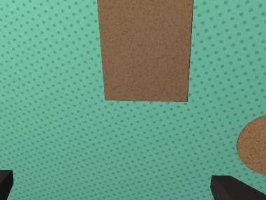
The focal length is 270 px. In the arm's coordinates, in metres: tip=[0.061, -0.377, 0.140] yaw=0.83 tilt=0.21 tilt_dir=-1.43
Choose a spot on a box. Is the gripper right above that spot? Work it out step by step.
Box: pixel (146, 40)
Spot straight below the gripper: (135, 54)
Offset right in the picture ≈ 0.008 m
Offset up in the picture ≈ 0.014 m
Picture right, in the arm's axes = (cos(yaw), sin(yaw)) = (cos(0.83), sin(0.83)) = (0.675, 0.738)
Picture up, in the arm's axes = (-sin(yaw), cos(yaw)) = (-0.738, 0.675)
Move = offset right × picture right + offset up × picture up = 0.008 × (0.675, 0.738) + 0.014 × (-0.738, 0.675) = (-0.005, 0.015) m
Goal = tip + move = (0.061, -0.377) + (-0.005, 0.015) = (0.056, -0.362) m
Length of the move = √((-0.005)² + 0.015²) = 0.016 m
Lined up (within 0.02 m)? 0.016 < 0.02, so yes
